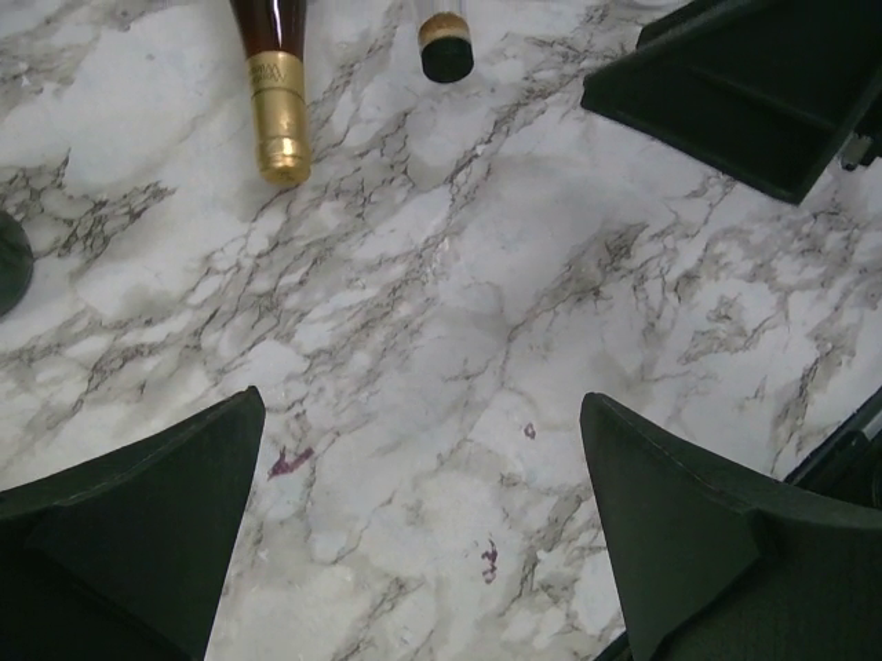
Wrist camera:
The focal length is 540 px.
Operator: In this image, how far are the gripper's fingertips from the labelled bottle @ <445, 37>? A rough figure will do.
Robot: 9 in
